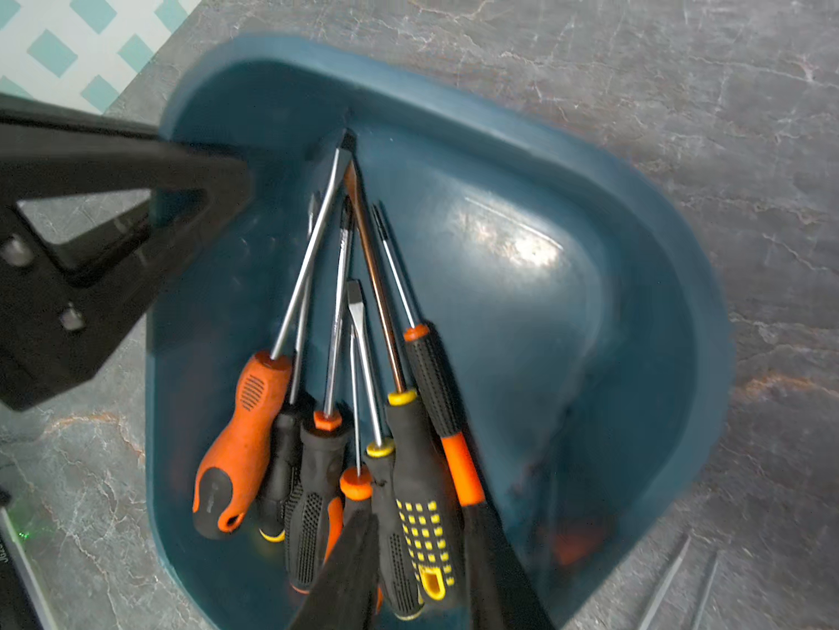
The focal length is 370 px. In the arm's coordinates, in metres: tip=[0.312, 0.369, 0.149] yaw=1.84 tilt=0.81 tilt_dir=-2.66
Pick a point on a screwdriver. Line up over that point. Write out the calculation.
Screwdriver: at (400, 592)
Spot straight below the gripper: (455, 504)
Gap right in the image ≈ -0.028 m
Gap up in the image ≈ -0.037 m
Image right, in the arm's axes = (cos(yaw), sin(yaw)) = (cos(1.84), sin(1.84)) = (-0.266, 0.964)
Image up, in the arm's axes = (-sin(yaw), cos(yaw)) = (-0.964, -0.266)
Move = gap right * image right + gap up * image up = -0.028 * (-0.266, 0.964) + (-0.037) * (-0.964, -0.266) = (0.043, -0.017) m
Target = tip + move = (0.312, 0.369) + (0.043, -0.017) = (0.355, 0.352) m
Length of the move = sqrt(0.043^2 + (-0.017)^2) = 0.046 m
Lined up to begin with (within 0.02 m)? 0.046 >= 0.02, so no
